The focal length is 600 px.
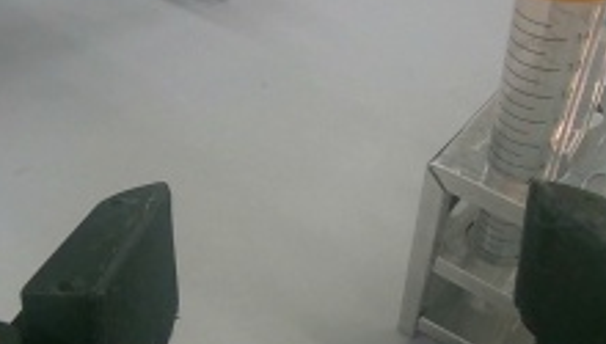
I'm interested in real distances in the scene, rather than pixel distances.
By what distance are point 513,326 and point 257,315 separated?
0.081 meters

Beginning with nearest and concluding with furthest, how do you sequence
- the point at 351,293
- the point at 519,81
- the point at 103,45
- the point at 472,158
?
the point at 519,81, the point at 472,158, the point at 351,293, the point at 103,45

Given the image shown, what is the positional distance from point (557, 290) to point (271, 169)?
0.549 feet

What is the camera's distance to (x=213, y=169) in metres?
0.247

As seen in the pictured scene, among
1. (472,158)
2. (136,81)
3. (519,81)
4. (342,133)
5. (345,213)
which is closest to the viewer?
(519,81)

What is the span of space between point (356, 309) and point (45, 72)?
19.7 centimetres

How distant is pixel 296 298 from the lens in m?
0.201

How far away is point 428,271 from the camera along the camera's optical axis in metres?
0.165

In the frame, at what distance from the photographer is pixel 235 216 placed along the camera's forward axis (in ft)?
0.750

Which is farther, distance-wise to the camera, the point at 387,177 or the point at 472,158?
the point at 387,177

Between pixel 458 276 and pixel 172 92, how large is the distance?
17.5cm

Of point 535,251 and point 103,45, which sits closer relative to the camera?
point 535,251

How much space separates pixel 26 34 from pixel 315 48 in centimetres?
15.2

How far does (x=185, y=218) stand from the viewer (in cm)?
22.7

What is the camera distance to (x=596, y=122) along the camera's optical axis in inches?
6.07

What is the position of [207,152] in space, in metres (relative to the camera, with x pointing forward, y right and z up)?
(0.254, -0.040, 0.008)

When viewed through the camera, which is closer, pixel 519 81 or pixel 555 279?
pixel 555 279

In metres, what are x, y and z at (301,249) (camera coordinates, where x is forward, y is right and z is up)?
(0.217, 0.000, -0.028)

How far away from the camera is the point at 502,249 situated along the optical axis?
0.154 metres

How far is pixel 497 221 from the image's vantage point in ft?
0.490

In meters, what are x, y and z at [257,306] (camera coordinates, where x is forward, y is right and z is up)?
(0.199, -0.015, -0.046)

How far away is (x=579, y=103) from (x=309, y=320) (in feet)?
0.348

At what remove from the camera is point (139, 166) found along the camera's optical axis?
0.248 meters
